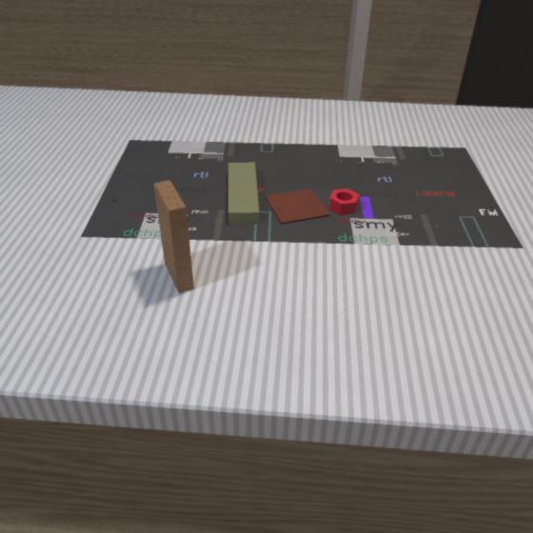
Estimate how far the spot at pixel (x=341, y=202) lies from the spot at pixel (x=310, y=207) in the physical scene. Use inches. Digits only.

1.2

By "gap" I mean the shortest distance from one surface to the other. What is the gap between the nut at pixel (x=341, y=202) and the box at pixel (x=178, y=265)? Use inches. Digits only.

6.4

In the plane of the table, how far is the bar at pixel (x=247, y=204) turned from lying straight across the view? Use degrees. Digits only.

87

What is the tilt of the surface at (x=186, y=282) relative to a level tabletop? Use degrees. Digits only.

90

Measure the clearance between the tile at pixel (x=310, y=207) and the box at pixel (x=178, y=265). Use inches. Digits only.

4.2

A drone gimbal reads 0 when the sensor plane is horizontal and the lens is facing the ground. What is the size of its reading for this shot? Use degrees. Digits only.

51

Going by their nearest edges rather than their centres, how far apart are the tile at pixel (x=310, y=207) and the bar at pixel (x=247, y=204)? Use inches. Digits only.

0.3

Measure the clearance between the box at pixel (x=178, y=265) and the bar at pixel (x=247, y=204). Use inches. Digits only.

2.7

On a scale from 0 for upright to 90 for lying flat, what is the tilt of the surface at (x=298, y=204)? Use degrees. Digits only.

90

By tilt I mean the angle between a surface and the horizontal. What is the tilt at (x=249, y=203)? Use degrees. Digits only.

0

